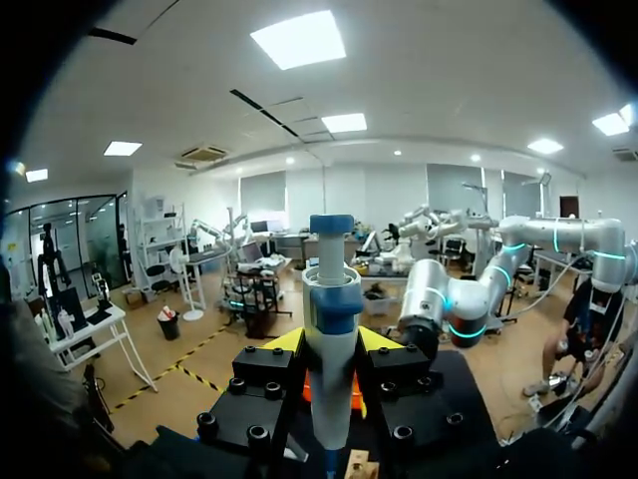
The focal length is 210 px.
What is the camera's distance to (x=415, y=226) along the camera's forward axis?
1.63 meters

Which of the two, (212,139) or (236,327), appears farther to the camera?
(212,139)

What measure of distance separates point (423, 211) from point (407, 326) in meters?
2.40

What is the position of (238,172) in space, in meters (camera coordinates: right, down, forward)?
(-2.394, -2.050, 4.982)

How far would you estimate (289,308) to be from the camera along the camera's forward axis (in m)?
2.81

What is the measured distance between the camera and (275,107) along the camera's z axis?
2082 millimetres

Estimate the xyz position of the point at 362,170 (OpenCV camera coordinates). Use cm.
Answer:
(83.6, -199.8, 503.1)

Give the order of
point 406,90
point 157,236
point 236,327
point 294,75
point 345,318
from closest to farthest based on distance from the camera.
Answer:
point 345,318 → point 294,75 → point 406,90 → point 236,327 → point 157,236

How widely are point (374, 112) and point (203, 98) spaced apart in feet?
6.89

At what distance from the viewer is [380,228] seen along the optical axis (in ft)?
16.84

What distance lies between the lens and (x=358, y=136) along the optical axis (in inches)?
131.81

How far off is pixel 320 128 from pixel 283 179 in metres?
2.75

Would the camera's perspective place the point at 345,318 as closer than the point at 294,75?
Yes

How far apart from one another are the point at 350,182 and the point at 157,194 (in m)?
4.69

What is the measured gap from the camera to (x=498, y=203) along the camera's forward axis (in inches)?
168.40

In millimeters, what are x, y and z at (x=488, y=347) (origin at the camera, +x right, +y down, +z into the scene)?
(1603, 986, 1501)

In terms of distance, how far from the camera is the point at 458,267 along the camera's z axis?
4.05m

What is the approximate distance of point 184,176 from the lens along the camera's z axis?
411.7cm

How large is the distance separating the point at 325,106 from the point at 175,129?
2.05 m

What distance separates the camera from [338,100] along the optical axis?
2030 millimetres

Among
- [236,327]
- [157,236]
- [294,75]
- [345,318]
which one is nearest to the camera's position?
[345,318]

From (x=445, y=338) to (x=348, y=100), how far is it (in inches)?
112.84

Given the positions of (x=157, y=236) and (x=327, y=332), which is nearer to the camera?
(x=327, y=332)
